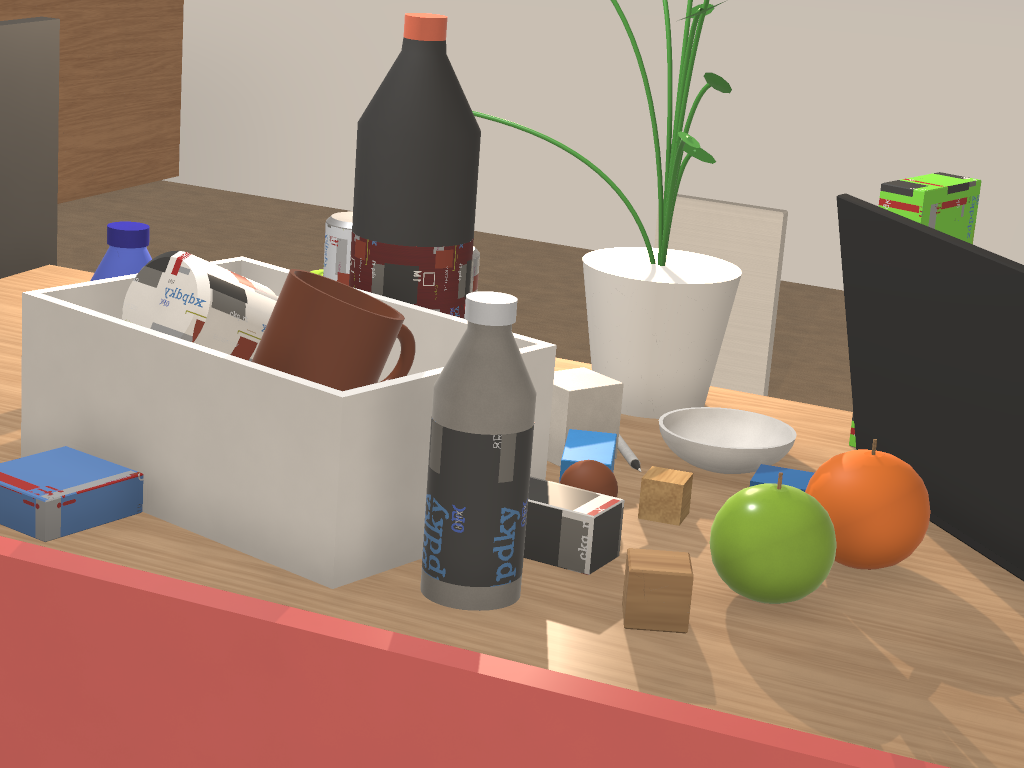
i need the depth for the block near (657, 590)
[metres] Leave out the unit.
1.19
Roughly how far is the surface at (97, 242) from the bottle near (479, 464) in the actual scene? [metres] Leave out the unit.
4.90
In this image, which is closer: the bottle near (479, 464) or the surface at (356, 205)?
bottle near (479, 464)
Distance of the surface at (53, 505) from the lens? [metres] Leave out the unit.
1.27
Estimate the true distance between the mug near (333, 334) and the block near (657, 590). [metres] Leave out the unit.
0.26
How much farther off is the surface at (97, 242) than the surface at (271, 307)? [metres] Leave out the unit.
4.52
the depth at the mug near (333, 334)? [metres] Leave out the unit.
1.27
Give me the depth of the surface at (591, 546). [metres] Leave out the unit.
1.28
